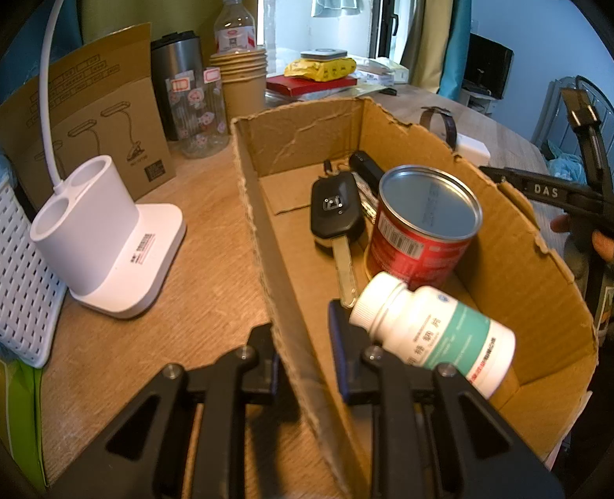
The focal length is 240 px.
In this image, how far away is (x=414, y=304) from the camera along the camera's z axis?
9.3 centimetres

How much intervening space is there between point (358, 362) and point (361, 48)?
2373mm

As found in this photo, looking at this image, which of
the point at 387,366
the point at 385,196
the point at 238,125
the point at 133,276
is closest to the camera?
the point at 387,366

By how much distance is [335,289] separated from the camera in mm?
143

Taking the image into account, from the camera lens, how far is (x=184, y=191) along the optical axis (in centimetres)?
20.9

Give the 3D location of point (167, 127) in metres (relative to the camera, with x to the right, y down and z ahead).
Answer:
(-0.200, -0.175, 0.271)

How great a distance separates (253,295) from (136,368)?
0.299ft

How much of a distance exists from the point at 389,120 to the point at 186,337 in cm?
21.4

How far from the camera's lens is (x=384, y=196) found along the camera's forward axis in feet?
0.34

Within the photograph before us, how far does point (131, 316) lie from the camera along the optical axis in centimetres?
12.2

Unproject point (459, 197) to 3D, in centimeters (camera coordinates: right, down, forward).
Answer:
(8.0, -2.7, 10.6)

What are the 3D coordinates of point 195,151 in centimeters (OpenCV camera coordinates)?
(-13.0, -11.4, 24.2)

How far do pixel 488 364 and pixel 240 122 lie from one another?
0.21 m

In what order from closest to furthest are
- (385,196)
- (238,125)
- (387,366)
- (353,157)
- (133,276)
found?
(387,366), (385,196), (133,276), (238,125), (353,157)

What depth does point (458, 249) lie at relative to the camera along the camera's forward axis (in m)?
0.10

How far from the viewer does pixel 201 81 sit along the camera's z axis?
0.598 ft

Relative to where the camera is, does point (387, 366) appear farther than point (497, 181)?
No

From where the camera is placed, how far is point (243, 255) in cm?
16.2

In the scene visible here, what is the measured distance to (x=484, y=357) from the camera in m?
0.07

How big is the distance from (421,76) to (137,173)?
4.051ft

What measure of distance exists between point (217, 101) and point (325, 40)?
247.6cm

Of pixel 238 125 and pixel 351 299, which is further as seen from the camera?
pixel 238 125

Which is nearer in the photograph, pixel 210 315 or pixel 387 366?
pixel 387 366
